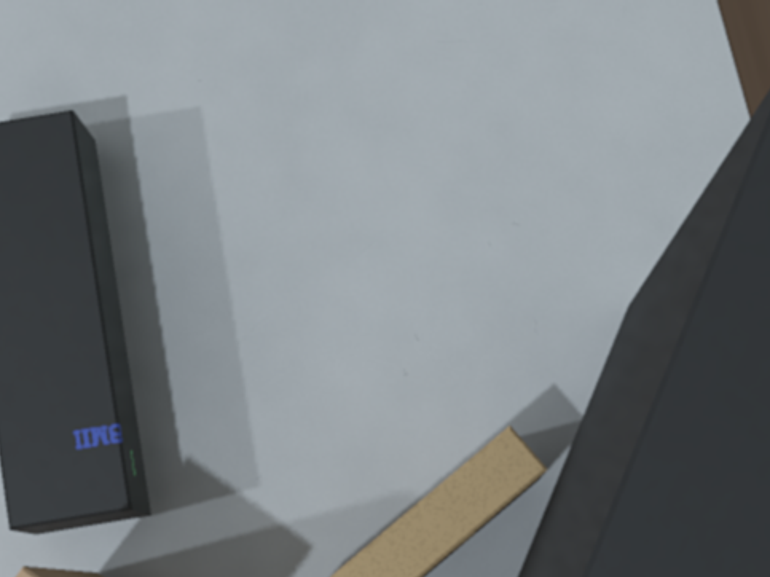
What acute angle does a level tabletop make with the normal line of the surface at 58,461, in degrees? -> 90 deg
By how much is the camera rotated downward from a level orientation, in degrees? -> 80 deg
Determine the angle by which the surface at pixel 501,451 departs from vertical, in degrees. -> 90 deg
